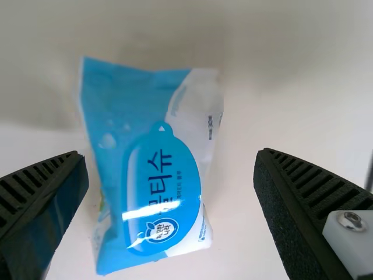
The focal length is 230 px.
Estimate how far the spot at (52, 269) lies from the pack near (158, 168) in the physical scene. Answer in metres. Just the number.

0.134

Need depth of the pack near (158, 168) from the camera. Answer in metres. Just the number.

0.118

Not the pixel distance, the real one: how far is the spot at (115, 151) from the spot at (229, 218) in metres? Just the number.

0.150

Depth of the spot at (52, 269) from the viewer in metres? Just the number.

0.173

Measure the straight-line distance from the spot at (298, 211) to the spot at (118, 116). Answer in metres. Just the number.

0.086

